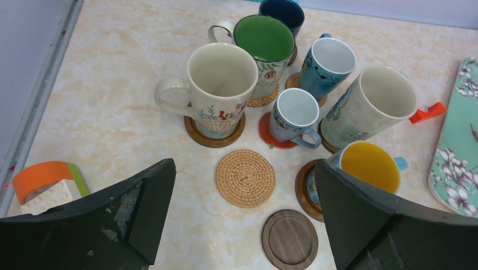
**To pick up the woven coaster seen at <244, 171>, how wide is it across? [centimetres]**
roughly 10 cm

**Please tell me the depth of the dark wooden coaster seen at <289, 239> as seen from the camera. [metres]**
roughly 0.37 m

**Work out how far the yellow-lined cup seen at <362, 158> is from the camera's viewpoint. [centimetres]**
roughly 35 cm

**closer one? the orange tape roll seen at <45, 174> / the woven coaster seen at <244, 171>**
the orange tape roll

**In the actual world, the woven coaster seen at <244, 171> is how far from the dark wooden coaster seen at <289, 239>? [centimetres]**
roughly 13 cm

